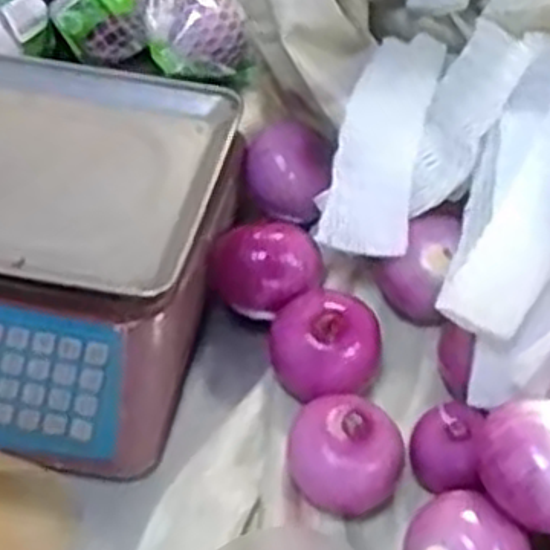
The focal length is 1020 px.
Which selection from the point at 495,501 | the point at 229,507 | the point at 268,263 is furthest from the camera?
the point at 268,263

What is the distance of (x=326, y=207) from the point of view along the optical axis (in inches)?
33.65

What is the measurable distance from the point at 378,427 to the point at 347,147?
24.5 cm

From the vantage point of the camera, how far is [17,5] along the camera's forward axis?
1.091 meters

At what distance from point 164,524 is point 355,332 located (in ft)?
0.692

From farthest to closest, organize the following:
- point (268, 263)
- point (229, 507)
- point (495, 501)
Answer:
1. point (268, 263)
2. point (229, 507)
3. point (495, 501)

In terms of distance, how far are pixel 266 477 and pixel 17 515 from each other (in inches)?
7.52

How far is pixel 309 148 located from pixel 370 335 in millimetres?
192

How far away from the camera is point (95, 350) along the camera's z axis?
0.810 meters

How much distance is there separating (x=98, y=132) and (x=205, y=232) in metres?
0.153

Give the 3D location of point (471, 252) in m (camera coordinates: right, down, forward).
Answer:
(0.154, -0.017, 0.795)

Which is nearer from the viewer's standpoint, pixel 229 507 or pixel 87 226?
pixel 229 507

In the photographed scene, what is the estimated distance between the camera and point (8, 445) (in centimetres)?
80.8

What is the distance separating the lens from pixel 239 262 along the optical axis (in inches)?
33.76

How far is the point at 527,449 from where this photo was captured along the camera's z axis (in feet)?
2.211

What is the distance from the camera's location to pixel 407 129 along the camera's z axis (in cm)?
87.9

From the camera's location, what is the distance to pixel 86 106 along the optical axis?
93.2 cm

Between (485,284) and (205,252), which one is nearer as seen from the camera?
(485,284)

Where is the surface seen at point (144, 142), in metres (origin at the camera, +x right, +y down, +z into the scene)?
(-0.118, -0.119, 0.922)

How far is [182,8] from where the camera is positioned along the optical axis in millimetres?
1069

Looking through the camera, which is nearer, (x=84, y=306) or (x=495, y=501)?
(x=495, y=501)

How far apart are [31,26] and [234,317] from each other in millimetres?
421

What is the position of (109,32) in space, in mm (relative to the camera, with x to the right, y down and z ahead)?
(-179, -261, 1101)
